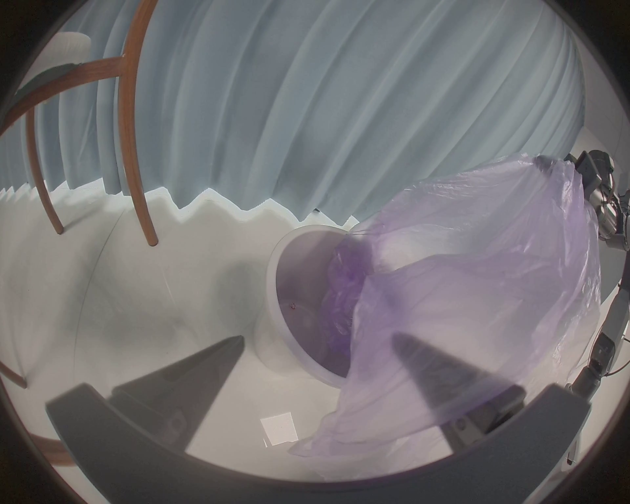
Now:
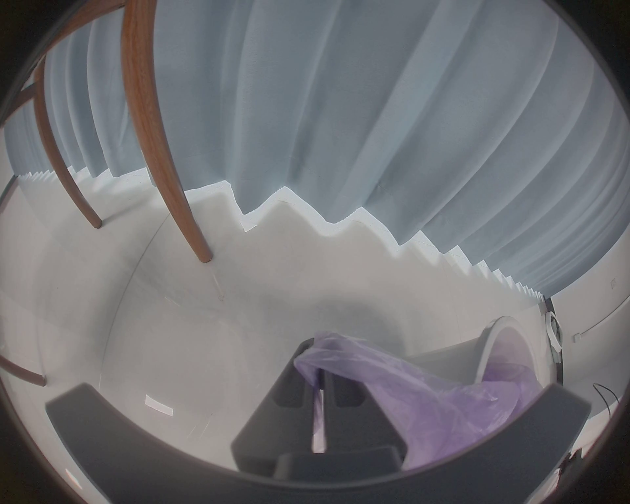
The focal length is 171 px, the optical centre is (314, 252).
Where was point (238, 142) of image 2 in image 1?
[175, 157]
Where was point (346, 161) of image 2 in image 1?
[247, 165]
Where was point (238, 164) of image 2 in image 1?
[174, 172]
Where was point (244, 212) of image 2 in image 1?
[179, 207]
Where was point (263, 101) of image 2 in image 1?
[190, 131]
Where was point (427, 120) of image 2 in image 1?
[302, 130]
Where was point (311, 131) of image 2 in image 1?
[224, 146]
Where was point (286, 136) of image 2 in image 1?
[206, 150]
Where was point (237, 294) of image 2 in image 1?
[179, 264]
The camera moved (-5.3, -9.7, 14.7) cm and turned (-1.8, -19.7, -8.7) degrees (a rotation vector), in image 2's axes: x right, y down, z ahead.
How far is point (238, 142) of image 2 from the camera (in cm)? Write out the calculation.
Same point in image 1: (175, 157)
Lens distortion: too large to triangulate
Depth by eye ~ 20.7 cm
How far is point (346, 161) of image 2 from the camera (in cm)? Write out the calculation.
Same point in image 1: (247, 165)
Lens distortion: too large to triangulate
Depth by eye ~ 28.0 cm
